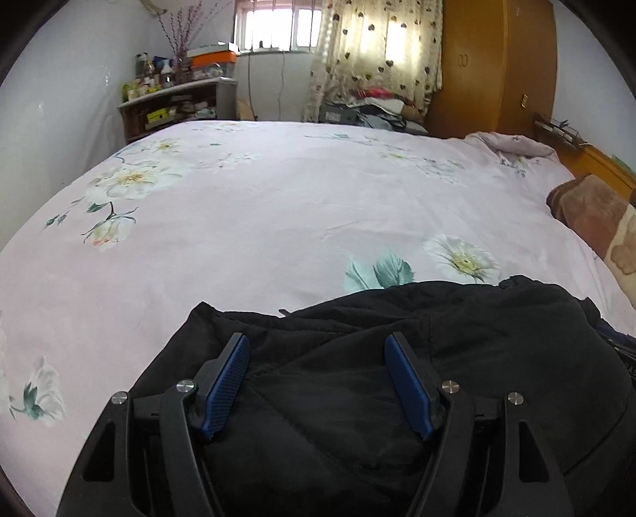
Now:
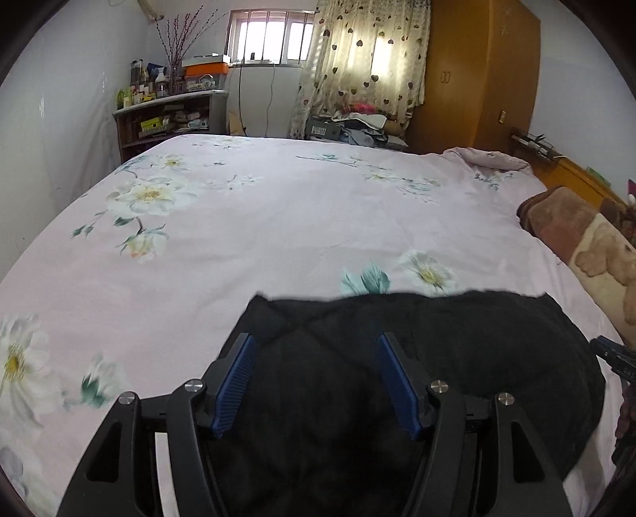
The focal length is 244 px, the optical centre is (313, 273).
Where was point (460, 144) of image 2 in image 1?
[482, 129]
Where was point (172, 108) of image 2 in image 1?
[180, 99]
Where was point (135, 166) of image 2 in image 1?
[126, 152]
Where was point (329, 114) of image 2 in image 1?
[344, 101]
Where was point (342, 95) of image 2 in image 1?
[356, 80]
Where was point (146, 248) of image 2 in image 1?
[110, 235]
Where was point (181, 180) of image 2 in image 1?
[169, 162]
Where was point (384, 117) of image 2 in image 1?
[401, 103]
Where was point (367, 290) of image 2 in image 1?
[379, 285]
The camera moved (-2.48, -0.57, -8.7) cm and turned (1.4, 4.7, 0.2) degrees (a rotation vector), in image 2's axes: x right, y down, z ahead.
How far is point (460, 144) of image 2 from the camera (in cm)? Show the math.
Same point in image 1: (482, 129)
Lens distortion: too large to triangulate
Depth by eye ≈ 112.4 cm
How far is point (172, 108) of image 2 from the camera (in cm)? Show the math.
Same point in image 1: (180, 99)
Lens distortion: too large to triangulate
Depth by eye ≈ 112.3 cm
